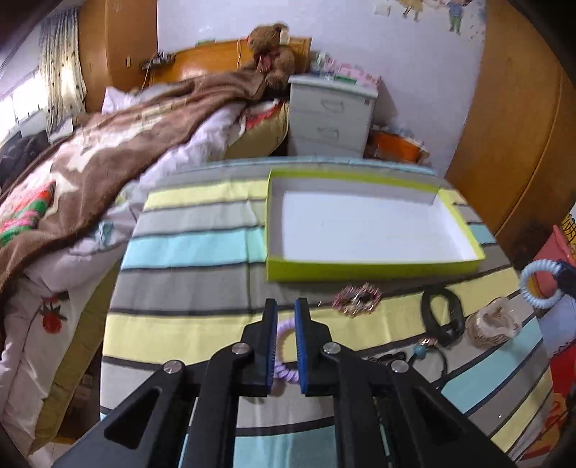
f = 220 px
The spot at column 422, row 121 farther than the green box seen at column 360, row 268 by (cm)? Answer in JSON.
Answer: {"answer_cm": 83.2}
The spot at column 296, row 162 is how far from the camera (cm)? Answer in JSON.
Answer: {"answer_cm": 35.6}
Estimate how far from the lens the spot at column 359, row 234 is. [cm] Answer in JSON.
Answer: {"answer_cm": 25.1}
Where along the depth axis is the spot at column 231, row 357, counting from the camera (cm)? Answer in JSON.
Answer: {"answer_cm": 7.2}
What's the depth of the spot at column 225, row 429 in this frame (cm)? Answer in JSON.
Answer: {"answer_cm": 4.3}
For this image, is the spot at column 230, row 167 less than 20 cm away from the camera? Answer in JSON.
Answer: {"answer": false}
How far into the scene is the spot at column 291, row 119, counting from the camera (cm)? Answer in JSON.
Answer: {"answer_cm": 93.0}
